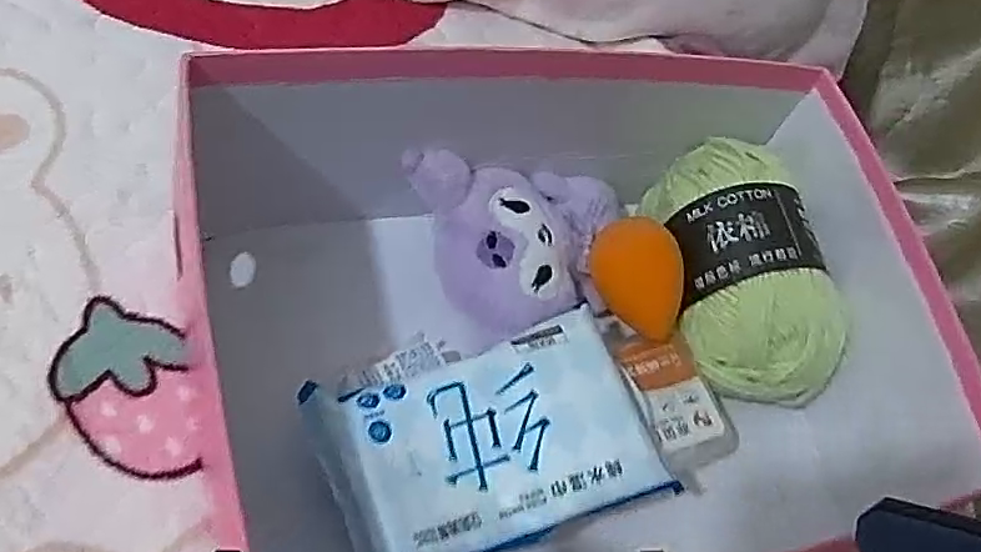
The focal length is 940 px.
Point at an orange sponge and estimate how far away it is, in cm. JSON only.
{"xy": [638, 260], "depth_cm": 37.2}
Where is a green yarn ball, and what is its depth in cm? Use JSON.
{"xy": [769, 340], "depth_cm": 36.5}
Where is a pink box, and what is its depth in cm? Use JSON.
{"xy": [305, 260], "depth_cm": 39.8}
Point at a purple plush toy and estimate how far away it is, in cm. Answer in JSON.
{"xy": [513, 237], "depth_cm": 38.0}
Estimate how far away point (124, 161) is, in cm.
39.4
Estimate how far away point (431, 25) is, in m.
0.482
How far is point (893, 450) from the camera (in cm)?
36.9
